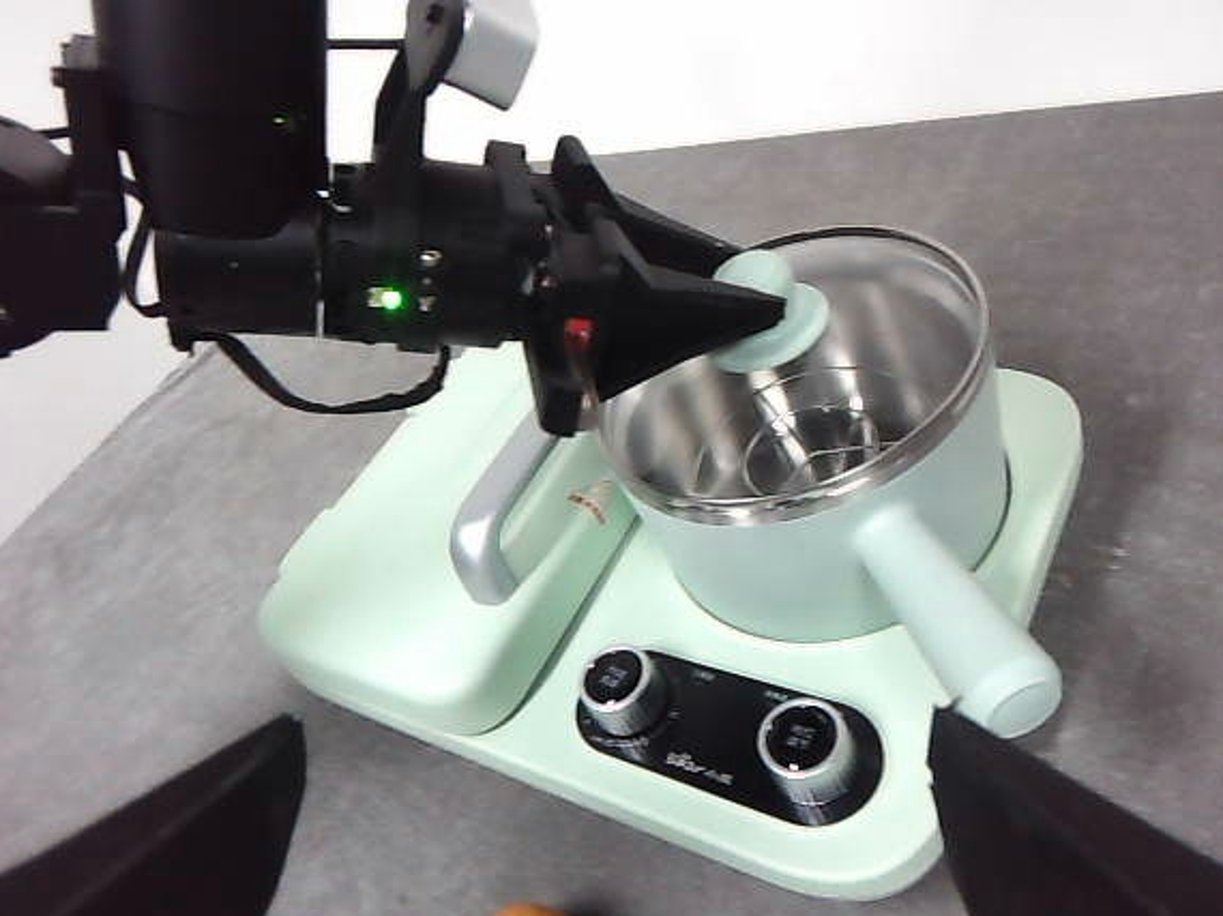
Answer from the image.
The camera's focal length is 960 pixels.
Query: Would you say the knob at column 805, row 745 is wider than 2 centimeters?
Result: yes
